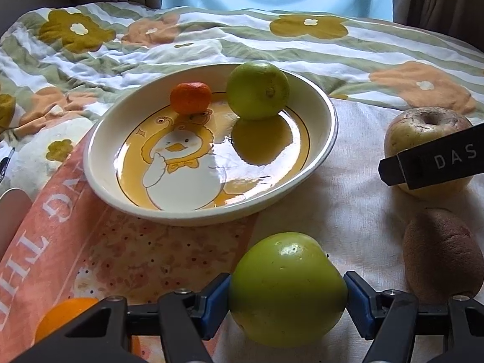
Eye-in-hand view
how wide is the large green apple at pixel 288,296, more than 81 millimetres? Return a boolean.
False
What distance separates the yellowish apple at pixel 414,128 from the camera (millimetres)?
The depth is 198 millimetres.
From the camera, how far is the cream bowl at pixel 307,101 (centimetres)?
It's about 26.4 centimetres away.
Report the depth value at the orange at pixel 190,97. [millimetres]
About 259 millimetres.
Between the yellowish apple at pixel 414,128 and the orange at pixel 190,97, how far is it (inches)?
7.5 inches or so.
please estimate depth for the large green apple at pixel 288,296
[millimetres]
Its depth is about 120 millimetres.
